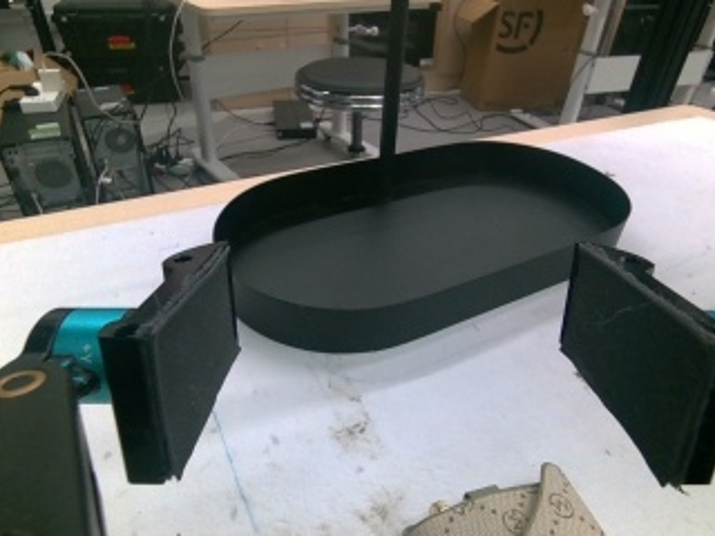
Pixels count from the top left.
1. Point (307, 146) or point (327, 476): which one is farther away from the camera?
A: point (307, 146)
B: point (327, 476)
A
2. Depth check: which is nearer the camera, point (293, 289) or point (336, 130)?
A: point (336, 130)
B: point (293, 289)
B
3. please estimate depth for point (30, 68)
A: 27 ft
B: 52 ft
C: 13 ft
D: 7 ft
D
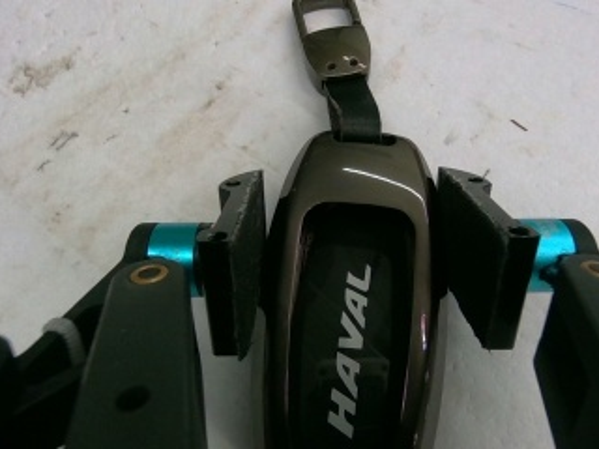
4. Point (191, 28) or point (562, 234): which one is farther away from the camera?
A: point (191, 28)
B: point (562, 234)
A
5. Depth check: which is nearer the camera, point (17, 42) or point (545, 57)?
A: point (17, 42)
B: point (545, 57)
B
